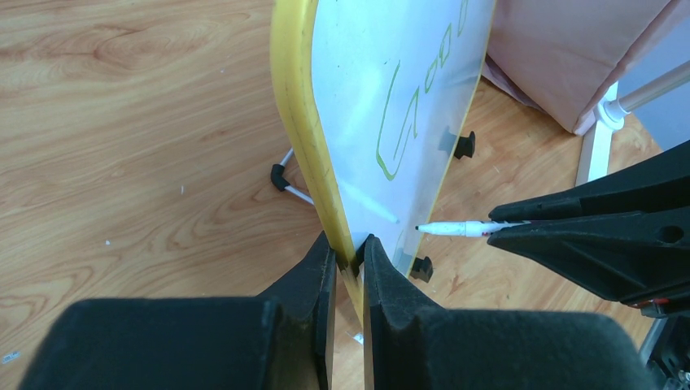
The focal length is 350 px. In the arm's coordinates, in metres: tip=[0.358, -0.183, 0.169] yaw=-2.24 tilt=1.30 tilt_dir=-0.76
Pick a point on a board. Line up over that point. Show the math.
Board: pixel (377, 61)
Where the gripper would land: (349, 242)
Offset right in the picture ≈ -0.014 m, ignoring height (the point only appears right of the landing spot because of the viewpoint)
Offset up in the picture ≈ 0.036 m
Picture right, in the arm's axes = (cos(yaw), sin(yaw)) = (cos(-2.24), sin(-2.24)) = (-0.620, -0.784)
Picture up, in the arm's axes = (-sin(yaw), cos(yaw)) = (0.784, -0.620)
Move = offset right × picture right + offset up × picture up = -0.014 × (-0.620, -0.784) + 0.036 × (0.784, -0.620) = (0.037, -0.011) m
Goal = tip + move = (0.358, -0.183) + (0.037, -0.011) = (0.395, -0.194) m
Distance to move = √(0.037² + (-0.011)²) = 0.039 m
Lined up already (within 0.02 m)? 0.039 ≥ 0.02, so no
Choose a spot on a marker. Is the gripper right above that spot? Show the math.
Marker: pixel (470, 227)
Where the gripper would land: (349, 242)
Offset right in the picture ≈ 0.085 m
Offset up in the picture ≈ 0.026 m
Picture right, in the arm's axes = (cos(yaw), sin(yaw)) = (cos(-2.24), sin(-2.24)) = (-0.620, -0.784)
Picture up, in the arm's axes = (-sin(yaw), cos(yaw)) = (0.784, -0.620)
Move = offset right × picture right + offset up × picture up = 0.085 × (-0.620, -0.784) + 0.026 × (0.784, -0.620) = (-0.032, -0.083) m
Goal = tip + move = (0.358, -0.183) + (-0.032, -0.083) = (0.326, -0.266) m
Distance to move = √((-0.032)² + (-0.083)²) = 0.089 m
Lined up (within 0.02 m)? 0.089 ≥ 0.02, so no
